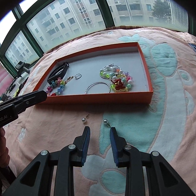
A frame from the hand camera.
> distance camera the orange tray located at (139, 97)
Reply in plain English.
The range from the camera to the orange tray located at (139, 97) is 12.0 centimetres.
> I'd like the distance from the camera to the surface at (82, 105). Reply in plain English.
The camera is separated from the surface at (82, 105) by 16.8 centimetres.
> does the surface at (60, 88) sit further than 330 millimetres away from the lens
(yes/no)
no
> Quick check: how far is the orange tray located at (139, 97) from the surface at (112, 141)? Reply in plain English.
The estimated distance from the surface at (112, 141) to the orange tray located at (139, 97) is 6.9 centimetres.
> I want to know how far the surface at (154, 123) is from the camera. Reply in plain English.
The surface at (154, 123) sits 10.9 centimetres from the camera.
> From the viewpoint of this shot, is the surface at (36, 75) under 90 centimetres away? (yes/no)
yes
